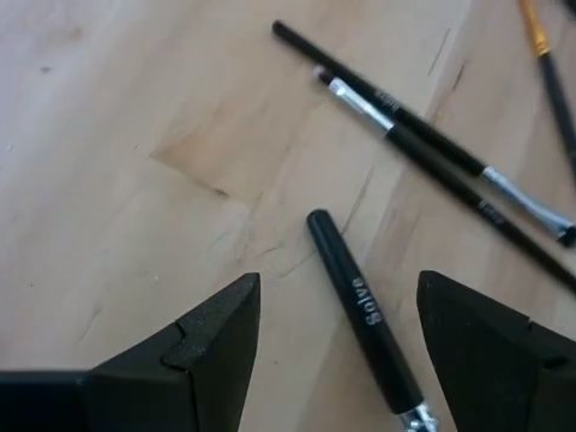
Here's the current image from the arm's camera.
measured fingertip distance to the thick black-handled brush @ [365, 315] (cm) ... 2.7
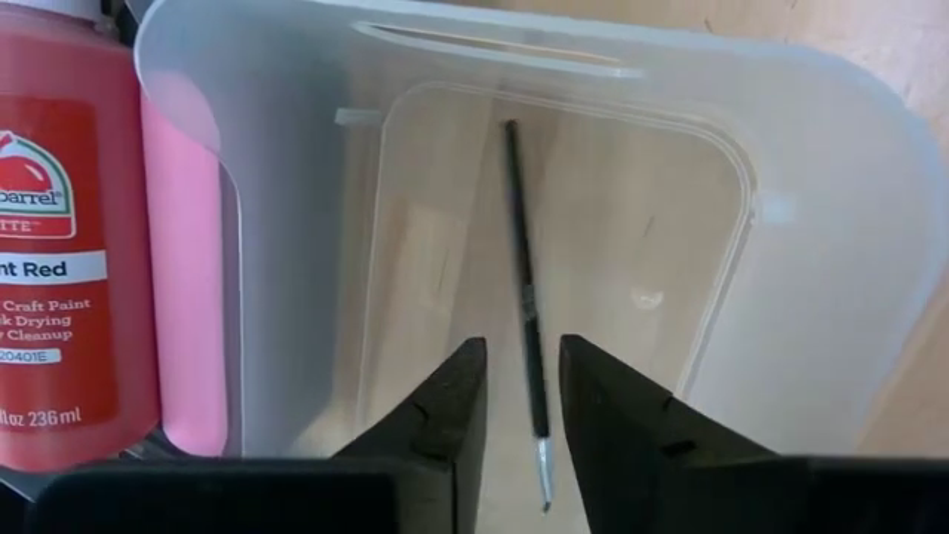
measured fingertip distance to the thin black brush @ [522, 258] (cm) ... 5.7
